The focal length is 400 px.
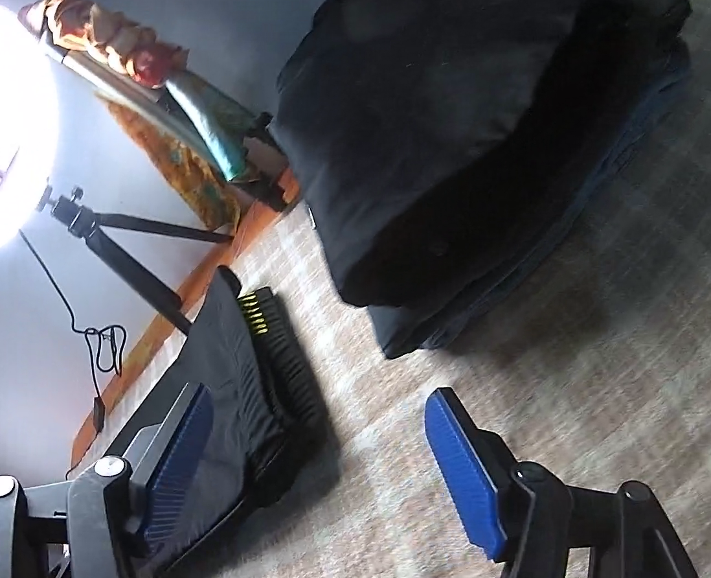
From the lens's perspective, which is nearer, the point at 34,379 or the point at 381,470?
the point at 381,470

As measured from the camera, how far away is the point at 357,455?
0.211m

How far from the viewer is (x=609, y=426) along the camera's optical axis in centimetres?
13.6

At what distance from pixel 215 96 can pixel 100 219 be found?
16.7 cm

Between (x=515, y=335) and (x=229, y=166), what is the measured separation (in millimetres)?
234

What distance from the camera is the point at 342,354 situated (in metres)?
0.252

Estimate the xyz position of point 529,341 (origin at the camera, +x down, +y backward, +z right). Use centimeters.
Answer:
(2.5, -17.8, 8.3)

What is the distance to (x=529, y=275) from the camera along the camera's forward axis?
0.622ft

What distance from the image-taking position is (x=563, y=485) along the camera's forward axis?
0.232ft

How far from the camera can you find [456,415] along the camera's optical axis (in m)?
0.103

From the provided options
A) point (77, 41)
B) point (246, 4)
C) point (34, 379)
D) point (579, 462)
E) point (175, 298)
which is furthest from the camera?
point (34, 379)

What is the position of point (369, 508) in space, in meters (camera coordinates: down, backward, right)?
(0.116, -0.190, 0.011)

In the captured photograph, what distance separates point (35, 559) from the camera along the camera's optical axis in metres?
0.045

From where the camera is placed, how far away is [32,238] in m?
0.357

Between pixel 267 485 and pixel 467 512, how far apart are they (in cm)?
17.5

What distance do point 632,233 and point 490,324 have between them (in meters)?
0.088

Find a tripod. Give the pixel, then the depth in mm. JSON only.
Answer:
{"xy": [131, 272], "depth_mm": 338}

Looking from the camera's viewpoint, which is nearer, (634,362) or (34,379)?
(634,362)
